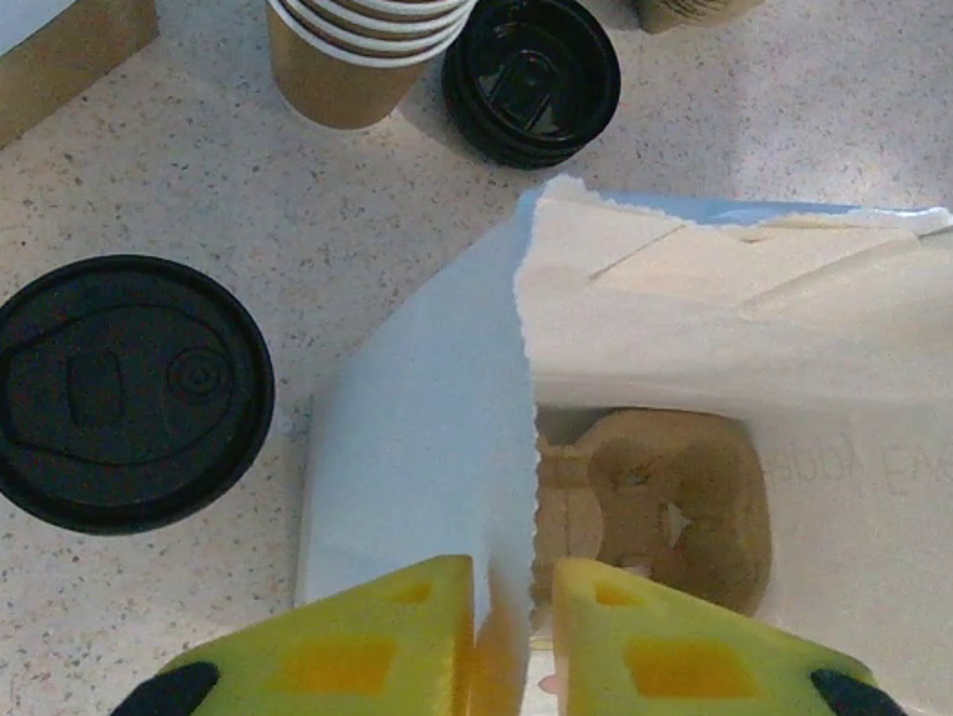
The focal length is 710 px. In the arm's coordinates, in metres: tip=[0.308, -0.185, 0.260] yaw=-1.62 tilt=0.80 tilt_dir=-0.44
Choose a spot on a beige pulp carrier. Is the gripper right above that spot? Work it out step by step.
Beige pulp carrier: at (658, 509)
Spot straight below the gripper: (312, 535)
Error right in the picture ≈ 0.149 m
Error up in the picture ≈ 0.013 m
Picture right, in the arm's axes = (cos(yaw), sin(yaw)) = (cos(-1.62), sin(-1.62)) = (-0.049, -0.999)
Picture up, in the arm's axes = (-sin(yaw), cos(yaw)) = (0.999, -0.049)
Move = error right × picture right + error up × picture up = 0.149 × (-0.049, -0.999) + 0.013 × (0.999, -0.049) = (0.006, -0.149) m
Goal = tip + move = (0.308, -0.185) + (0.006, -0.149) = (0.314, -0.334) m
Length of the move = √(0.006² + (-0.149)²) = 0.149 m
Lined up (within 0.02 m)? 0.149 ≥ 0.02, so no
